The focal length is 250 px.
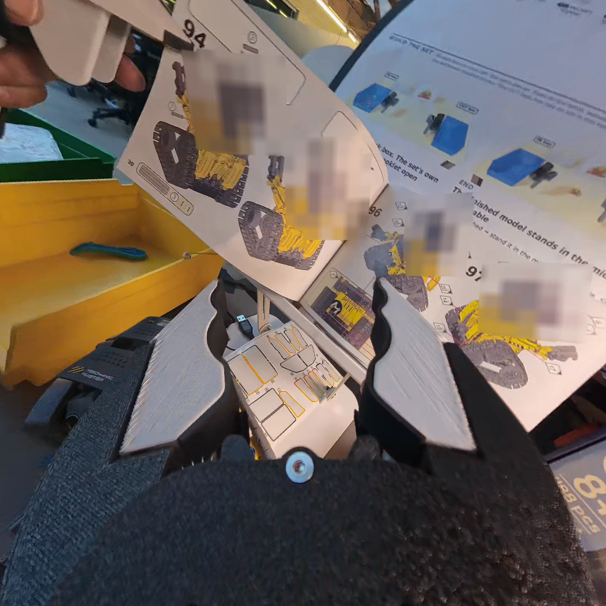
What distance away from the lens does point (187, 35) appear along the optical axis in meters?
0.145

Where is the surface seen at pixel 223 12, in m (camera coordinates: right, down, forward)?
(-0.044, -0.159, 0.140)

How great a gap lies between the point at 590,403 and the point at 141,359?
165.1 cm

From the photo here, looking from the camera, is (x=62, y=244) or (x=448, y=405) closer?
(x=448, y=405)

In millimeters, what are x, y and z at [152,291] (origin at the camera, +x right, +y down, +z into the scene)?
(-182, -14, 308)

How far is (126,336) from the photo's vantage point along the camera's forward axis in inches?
5.82

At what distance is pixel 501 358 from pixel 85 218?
1.774ft

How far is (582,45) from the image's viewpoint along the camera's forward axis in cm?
18.3

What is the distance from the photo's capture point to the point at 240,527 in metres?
0.043

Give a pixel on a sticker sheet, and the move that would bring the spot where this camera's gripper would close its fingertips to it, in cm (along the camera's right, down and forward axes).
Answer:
(278, 377), offset (-3.3, 11.6, 19.6)

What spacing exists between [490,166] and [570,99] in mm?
64

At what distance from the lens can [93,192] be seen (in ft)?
1.251

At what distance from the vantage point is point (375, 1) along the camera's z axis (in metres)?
3.333

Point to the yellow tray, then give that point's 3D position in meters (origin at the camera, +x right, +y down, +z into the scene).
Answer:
[65,295], at (-0.311, -0.010, 0.333)

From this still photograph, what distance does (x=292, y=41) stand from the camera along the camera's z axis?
3.684 m

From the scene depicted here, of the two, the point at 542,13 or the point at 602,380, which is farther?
the point at 602,380

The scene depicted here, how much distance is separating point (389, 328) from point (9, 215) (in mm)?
462

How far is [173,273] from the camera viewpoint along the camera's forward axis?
319 mm

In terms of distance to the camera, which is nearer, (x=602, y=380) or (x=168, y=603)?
(x=168, y=603)
